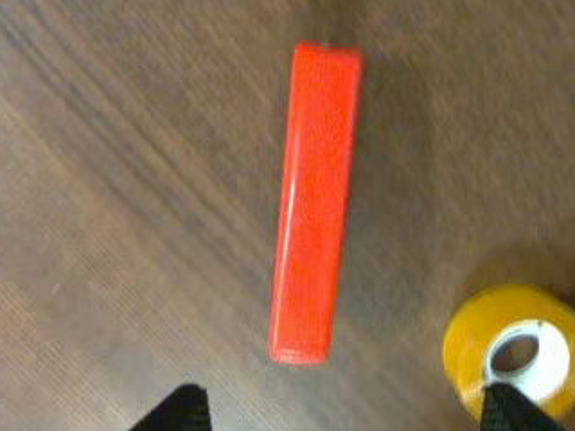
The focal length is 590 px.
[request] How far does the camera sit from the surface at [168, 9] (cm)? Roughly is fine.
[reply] ~21 centimetres
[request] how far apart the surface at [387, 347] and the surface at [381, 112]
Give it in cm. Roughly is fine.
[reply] ~9 centimetres
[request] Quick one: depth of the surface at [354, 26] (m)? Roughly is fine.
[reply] ~0.21 metres
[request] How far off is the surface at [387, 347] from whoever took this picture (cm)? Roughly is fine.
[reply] ~24 centimetres
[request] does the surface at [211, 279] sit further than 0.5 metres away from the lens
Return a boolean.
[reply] false
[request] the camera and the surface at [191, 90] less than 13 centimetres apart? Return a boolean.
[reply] false
